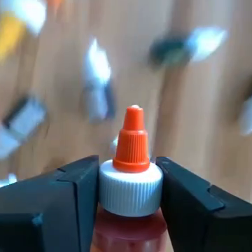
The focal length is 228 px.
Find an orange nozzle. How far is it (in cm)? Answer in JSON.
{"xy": [130, 143], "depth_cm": 8.9}
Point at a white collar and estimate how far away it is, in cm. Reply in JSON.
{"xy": [130, 194], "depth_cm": 8.2}
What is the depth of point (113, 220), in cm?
8.6
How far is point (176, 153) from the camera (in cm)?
16.8
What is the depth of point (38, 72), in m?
0.153
